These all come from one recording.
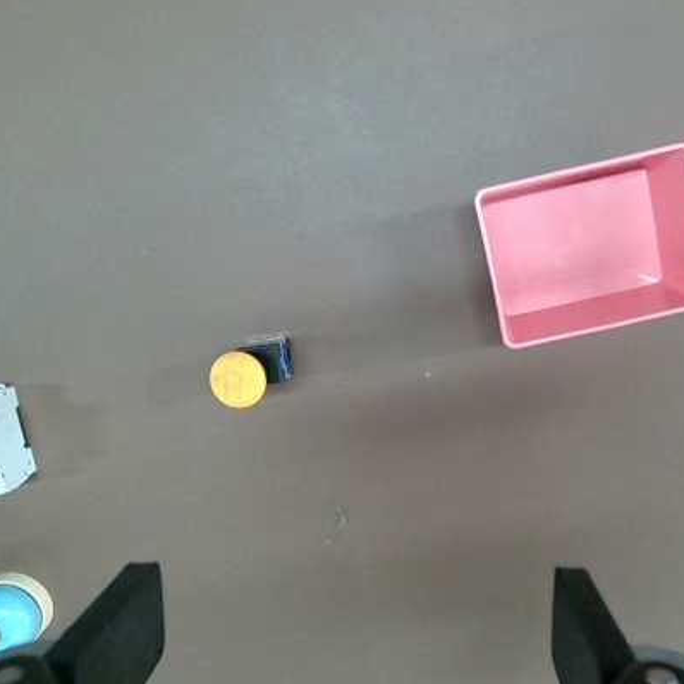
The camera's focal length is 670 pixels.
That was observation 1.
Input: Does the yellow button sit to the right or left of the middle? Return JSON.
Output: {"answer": "left"}
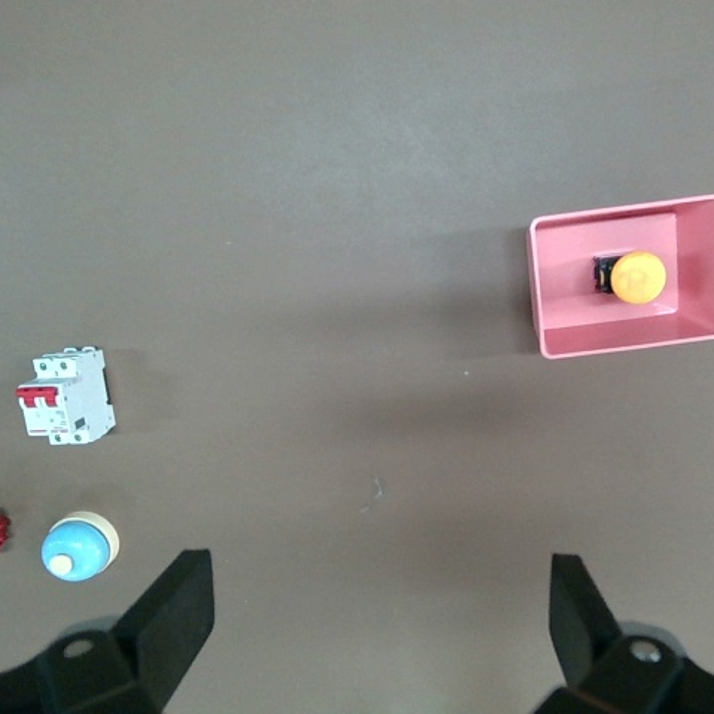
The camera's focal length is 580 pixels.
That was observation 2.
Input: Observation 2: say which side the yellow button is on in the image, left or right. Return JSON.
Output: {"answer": "right"}
